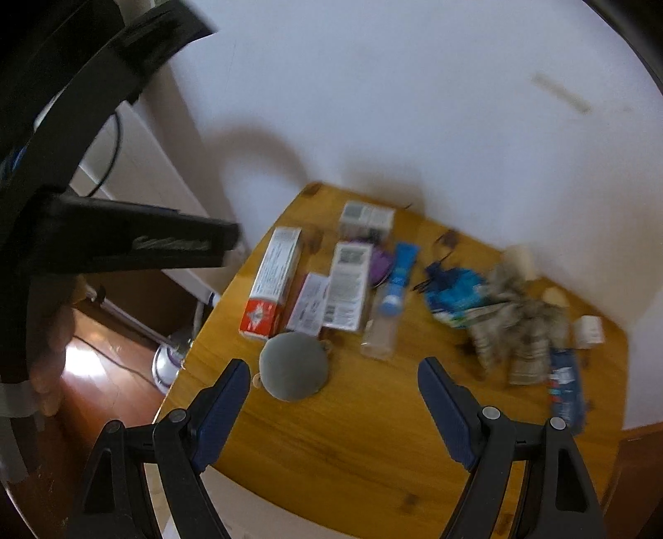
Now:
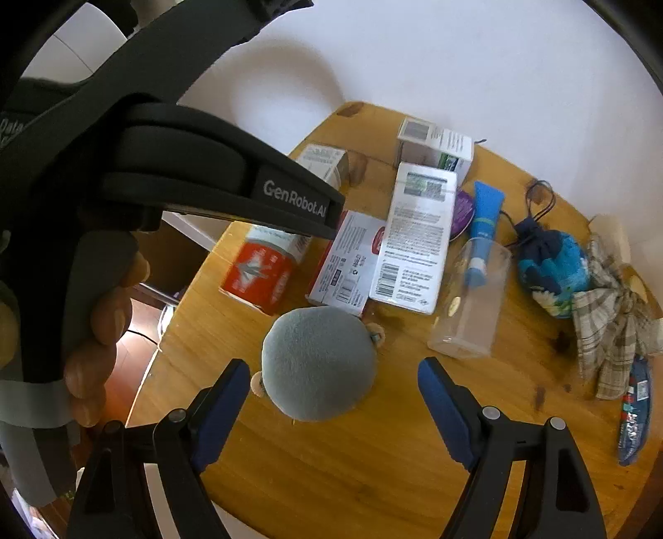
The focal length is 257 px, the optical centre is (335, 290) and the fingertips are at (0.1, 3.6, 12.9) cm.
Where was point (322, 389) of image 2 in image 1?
[295, 378]
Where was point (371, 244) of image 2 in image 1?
[323, 292]
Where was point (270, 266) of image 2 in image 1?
[268, 312]
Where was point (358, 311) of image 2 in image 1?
[316, 333]
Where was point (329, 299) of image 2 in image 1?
[298, 327]
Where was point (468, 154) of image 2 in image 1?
[388, 225]
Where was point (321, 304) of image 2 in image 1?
[293, 331]
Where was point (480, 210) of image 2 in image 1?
[398, 262]
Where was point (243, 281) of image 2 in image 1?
[253, 323]
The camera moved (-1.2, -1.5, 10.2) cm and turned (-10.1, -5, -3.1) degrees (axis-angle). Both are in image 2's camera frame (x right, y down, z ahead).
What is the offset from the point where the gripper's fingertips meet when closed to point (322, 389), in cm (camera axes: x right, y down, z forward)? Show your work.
Same point in image 1: (295, 378)
Lens distortion: small
With the camera's turn undone = (295, 378) rotated by (10.1, 5, 3.1) degrees = (316, 328)
Shift in y = 328 - 389 = -61 px
Pixels from centre = 328 - 290 = 38 px
Depth = (focal length · move down - pixels from centre · move ahead) / shift = (257 · (-1.5) - 38 · 10.2) / (-61) = (-385.5 - 387.6) / (-61) = -773.1 / (-61) = 12.7 cm
Right of the camera ≈ -0.7 cm
Down from the camera ≈ 5.2 cm
From the fingertips = (right, down, depth) - fingertips = (-0.7, 5.2, 12.7) - (0.1, 3.6, 12.9) = (-0.8, 1.6, -0.2) cm
Would the fingertips close on that exact spot? maybe
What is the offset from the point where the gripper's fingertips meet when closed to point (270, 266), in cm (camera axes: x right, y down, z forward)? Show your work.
Same point in image 1: (268, 312)
Lens distortion: too large to triangulate
Estimated depth ≈ 15.0 cm
Right of the camera = (x - centre x) · depth / focal length = (270 - 335) · 15.0 / 257 = -3.8 cm
Down from the camera = (y - centre y) · depth / focal length = (266 - 290) · 15.0 / 257 = -1.4 cm
From the fingertips = (right, down, depth) - fingertips = (-3.8, -1.4, 15.0) - (0.1, 3.6, 12.9) = (-3.9, -5.0, 2.1) cm
Would the fingertips close on that exact spot? no
